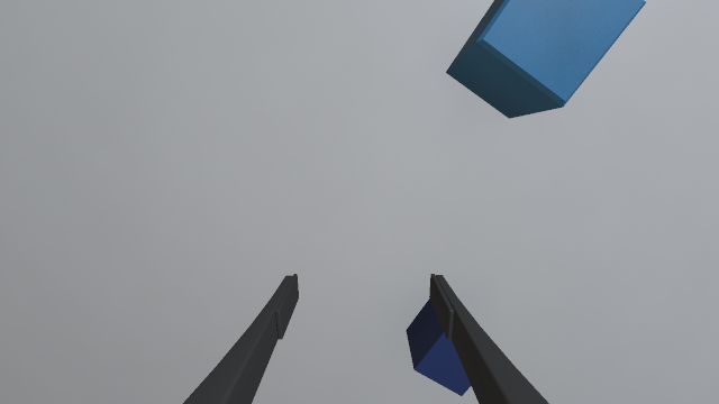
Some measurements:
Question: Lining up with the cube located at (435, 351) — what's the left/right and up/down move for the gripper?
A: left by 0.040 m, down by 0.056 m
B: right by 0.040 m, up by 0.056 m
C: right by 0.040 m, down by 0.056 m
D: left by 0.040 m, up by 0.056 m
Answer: C

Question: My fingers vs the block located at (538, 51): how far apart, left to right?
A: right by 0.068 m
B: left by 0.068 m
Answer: A

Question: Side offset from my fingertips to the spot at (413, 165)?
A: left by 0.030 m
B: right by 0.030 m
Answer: B

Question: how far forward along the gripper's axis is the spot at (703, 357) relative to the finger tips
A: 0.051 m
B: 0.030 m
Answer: A

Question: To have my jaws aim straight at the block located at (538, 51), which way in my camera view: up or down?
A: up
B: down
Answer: A

